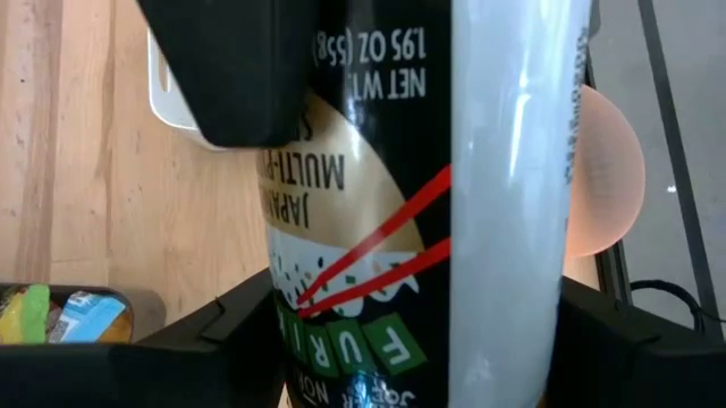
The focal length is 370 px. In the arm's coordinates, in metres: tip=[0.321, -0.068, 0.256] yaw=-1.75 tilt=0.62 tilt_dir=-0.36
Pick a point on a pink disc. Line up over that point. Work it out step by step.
Pink disc: at (607, 170)
Going straight down, the gripper lands at: (399, 268)
Offset right in the picture: about 0.274 m
Offset up in the picture: about 0.123 m
Picture right, in the arm's axes = (cos(yaw), sin(yaw)) = (cos(-1.75), sin(-1.75)) = (-0.178, -0.984)
Picture up, in the arm's axes = (-sin(yaw), cos(yaw)) = (0.984, -0.178)
Move = offset right * picture right + offset up * picture up = 0.274 * (-0.178, -0.984) + 0.123 * (0.984, -0.178) = (0.072, -0.292) m
New position = tip + move = (0.321, -0.068) + (0.072, -0.292) = (0.393, -0.360) m
Distance to move = sqrt(0.072^2 + (-0.292)^2) = 0.301 m
Lined up already (within 0.02 m)? 0.301 >= 0.02, so no
